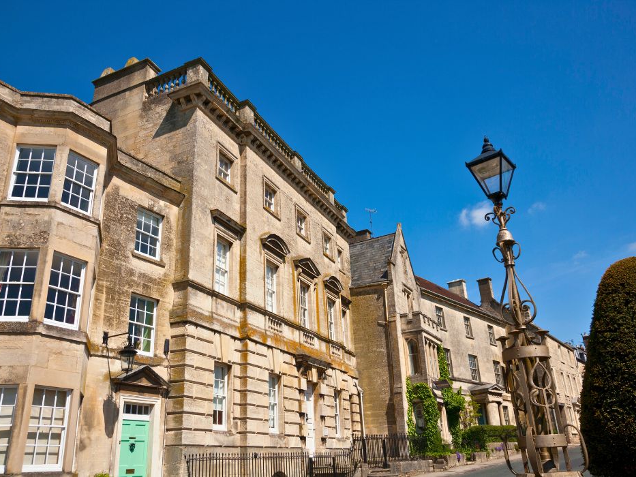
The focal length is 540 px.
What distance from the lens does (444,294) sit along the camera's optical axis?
4698cm

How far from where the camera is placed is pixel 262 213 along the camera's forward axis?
23.3 metres

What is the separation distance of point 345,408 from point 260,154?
44.8 feet

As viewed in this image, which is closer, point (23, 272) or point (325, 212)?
point (23, 272)

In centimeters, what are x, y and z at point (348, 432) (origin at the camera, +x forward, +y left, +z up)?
(2731, -157, -989)

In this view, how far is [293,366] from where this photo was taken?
22598mm

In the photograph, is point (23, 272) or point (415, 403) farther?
point (415, 403)

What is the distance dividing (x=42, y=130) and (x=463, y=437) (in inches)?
1170

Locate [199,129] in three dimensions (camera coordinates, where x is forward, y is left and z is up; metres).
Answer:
(20.19, 4.47, 4.09)

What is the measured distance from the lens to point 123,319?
53.0 ft

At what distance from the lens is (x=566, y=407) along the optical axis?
193 ft

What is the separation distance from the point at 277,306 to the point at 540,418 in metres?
16.9

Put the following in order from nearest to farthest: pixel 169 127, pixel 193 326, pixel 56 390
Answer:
pixel 56 390
pixel 193 326
pixel 169 127

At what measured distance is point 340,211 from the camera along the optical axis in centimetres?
3324

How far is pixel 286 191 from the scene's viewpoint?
1034 inches

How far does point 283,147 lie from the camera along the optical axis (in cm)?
2670

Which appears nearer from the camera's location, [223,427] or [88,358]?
[88,358]

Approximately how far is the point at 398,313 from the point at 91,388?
20195 millimetres

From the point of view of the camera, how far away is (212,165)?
20659 mm

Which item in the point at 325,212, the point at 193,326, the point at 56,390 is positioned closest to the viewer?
the point at 56,390

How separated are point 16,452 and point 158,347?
5.52 metres

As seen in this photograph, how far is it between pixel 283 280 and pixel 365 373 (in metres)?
10.4

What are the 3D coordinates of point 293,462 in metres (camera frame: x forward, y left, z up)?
(20.30, 0.93, -8.49)
